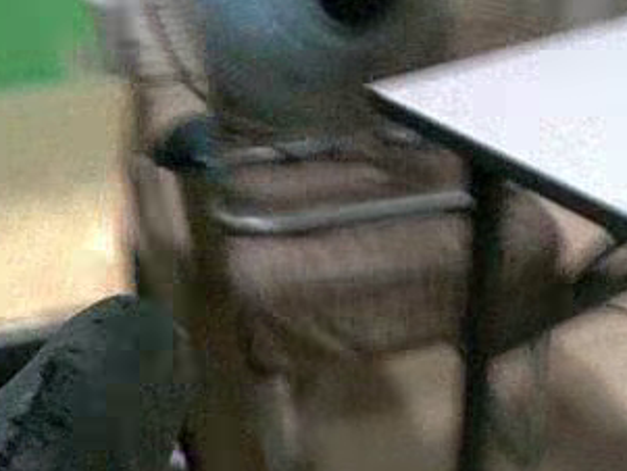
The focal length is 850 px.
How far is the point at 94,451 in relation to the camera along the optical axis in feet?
0.25

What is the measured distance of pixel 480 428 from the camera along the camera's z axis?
0.74m

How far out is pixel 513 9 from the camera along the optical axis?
3.129ft

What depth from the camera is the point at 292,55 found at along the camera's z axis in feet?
3.15

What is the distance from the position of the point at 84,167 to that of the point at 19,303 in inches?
6.09

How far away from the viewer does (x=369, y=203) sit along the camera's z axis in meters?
1.02

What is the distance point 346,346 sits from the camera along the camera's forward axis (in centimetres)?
95.8

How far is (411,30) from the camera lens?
93.1 cm

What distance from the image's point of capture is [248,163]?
1151 millimetres

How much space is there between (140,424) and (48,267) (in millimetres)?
385

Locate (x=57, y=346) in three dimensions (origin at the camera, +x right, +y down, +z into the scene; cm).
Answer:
(-2.4, 1.1, 8.2)

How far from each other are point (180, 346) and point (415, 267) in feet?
2.78

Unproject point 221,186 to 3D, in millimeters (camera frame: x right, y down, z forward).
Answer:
(-113, -60, 1092)

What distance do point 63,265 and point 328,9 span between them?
55.9 cm

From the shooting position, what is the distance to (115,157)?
56.9 cm

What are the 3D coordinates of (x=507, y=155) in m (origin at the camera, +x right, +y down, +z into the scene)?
(0.116, -0.047, 0.499)

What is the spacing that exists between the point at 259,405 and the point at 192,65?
40.5 centimetres

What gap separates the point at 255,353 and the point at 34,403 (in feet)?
2.95
